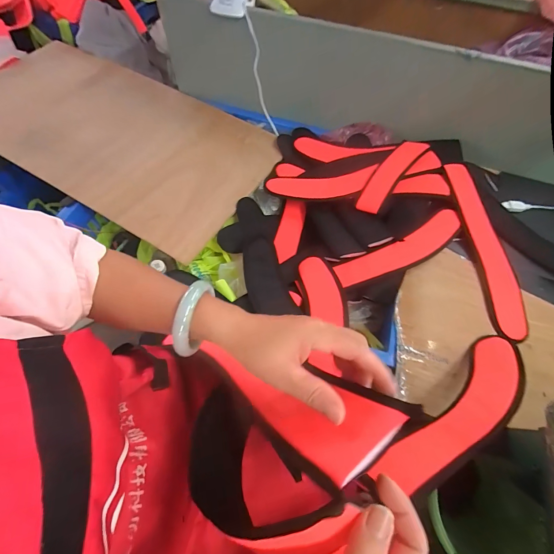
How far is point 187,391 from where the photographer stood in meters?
0.44

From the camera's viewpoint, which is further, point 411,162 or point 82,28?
point 82,28

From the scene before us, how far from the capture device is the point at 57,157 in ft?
2.50

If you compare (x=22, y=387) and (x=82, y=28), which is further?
(x=82, y=28)

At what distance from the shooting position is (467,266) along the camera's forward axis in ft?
2.19

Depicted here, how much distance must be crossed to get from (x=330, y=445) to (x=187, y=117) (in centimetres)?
92.4

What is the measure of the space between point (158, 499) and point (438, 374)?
487mm

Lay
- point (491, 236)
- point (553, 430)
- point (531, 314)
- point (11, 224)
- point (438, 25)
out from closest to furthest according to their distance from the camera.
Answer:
point (11, 224), point (553, 430), point (531, 314), point (491, 236), point (438, 25)

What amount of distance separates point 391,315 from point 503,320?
0.22m

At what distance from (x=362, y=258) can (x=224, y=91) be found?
2.258 ft

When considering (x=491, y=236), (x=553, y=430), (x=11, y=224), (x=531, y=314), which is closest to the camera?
(x=11, y=224)

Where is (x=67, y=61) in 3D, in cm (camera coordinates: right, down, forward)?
(-68.4, -70.4, 97.9)

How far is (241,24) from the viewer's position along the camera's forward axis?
0.71 meters

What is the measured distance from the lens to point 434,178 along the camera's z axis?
2.381 ft

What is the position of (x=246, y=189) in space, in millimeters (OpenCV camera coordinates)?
(-74, -216, 740)

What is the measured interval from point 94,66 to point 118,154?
44.7 centimetres

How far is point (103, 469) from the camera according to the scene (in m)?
0.21

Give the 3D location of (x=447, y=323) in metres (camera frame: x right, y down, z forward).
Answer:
(0.340, 0.091, 0.593)

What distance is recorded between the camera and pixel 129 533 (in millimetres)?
295

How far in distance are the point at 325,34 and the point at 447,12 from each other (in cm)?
51.9

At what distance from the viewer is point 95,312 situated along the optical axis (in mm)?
312

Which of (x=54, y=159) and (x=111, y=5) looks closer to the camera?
(x=54, y=159)

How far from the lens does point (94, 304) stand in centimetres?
30.7
